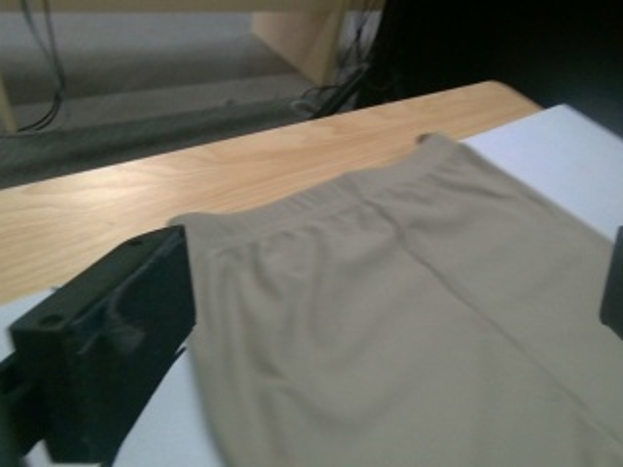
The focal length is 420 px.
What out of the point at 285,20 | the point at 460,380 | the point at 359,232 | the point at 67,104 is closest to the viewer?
the point at 460,380

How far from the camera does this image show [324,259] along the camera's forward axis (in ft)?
0.865

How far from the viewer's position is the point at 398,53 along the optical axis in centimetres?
149.4

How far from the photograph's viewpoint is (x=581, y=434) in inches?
8.14

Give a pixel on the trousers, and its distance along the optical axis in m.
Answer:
[446,370], 0.222 m

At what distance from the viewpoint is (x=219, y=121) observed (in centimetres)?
166.0

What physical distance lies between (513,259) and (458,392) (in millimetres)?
127

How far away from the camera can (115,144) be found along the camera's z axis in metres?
1.451

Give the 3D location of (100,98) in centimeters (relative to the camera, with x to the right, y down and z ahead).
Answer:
(-76.3, -49.3, 161.3)

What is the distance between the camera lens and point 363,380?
21.0 cm

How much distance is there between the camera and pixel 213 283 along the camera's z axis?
0.237 m

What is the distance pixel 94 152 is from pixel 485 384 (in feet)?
4.785

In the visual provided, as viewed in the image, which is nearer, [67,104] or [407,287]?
[407,287]

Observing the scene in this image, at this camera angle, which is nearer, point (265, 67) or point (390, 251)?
point (390, 251)

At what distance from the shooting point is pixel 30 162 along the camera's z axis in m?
1.326

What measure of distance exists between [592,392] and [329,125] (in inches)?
12.21

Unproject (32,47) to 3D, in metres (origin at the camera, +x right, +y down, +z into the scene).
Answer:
(-1.079, -0.724, 1.748)

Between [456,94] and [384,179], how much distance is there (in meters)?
0.278
